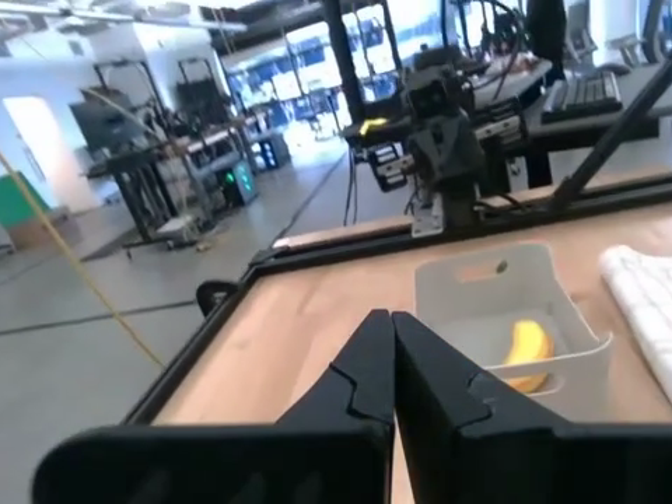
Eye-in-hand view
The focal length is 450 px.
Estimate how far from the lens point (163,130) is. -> About 4350 mm.
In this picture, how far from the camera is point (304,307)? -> About 650 mm.
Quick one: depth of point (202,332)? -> About 639 mm.
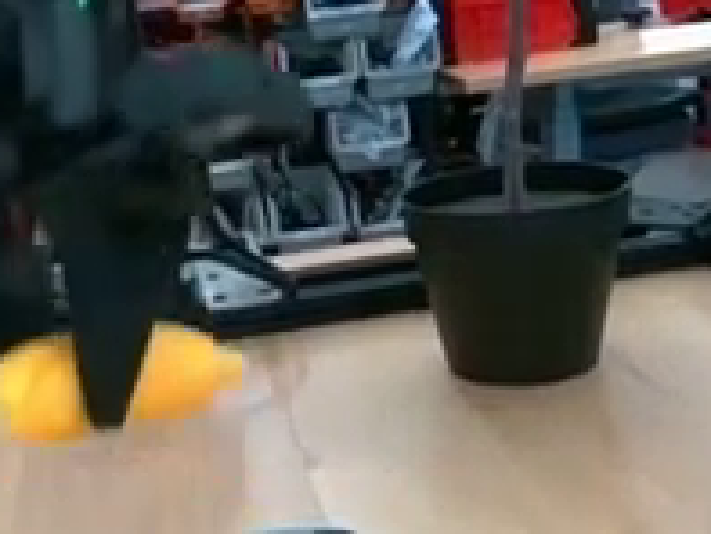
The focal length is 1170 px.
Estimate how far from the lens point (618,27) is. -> About 2898 mm.
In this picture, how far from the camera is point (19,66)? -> About 343 mm.
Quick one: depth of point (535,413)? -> About 600 mm.
